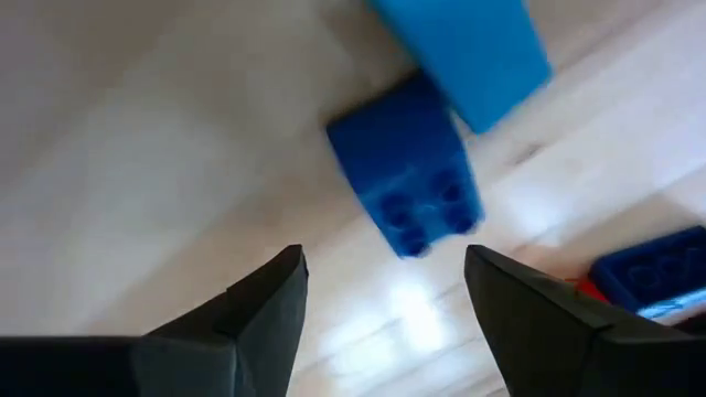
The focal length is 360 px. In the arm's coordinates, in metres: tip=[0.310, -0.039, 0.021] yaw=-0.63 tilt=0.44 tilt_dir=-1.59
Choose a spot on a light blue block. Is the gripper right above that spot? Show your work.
Light blue block: at (463, 50)
Where the gripper would land: (388, 250)
Offset right in the picture ≈ 0.016 m
Offset up in the picture ≈ 0.058 m
Picture right, in the arm's axes = (cos(yaw), sin(yaw)) = (cos(-0.63), sin(-0.63)) = (0.808, -0.589)
Picture up, in the arm's axes = (-sin(yaw), cos(yaw)) = (0.589, 0.808)
Move = offset right × picture right + offset up × picture up = 0.016 × (0.808, -0.589) + 0.058 × (0.589, 0.808) = (0.047, 0.037) m
Goal = tip + move = (0.310, -0.039) + (0.047, 0.037) = (0.357, -0.002) m
Length of the move = √(0.047² + 0.037²) = 0.060 m
Lined up (within 0.02 m)? 0.060 ≥ 0.02, so no
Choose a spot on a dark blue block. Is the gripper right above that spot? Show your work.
Dark blue block: at (414, 181)
Where the gripper would land: (388, 250)
Offset right in the picture ≈ 0.007 m
Offset up in the picture ≈ 0.025 m
Picture right, in the arm's axes = (cos(yaw), sin(yaw)) = (cos(-0.63), sin(-0.63)) = (0.808, -0.589)
Picture up, in the arm's axes = (-sin(yaw), cos(yaw)) = (0.589, 0.808)
Move = offset right × picture right + offset up × picture up = 0.007 × (0.808, -0.589) + 0.025 × (0.589, 0.808) = (0.020, 0.016) m
Goal = tip + move = (0.310, -0.039) + (0.020, 0.016) = (0.330, -0.023) m
Length of the move = √(0.020² + 0.016²) = 0.026 m
Lined up (within 0.02 m)? 0.026 ≥ 0.02, so no
